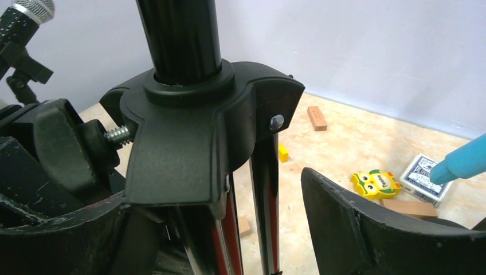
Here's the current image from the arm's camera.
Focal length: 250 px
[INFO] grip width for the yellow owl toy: 0.07 m
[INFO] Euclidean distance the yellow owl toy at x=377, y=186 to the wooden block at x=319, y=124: 0.18 m
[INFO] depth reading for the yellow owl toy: 0.41 m
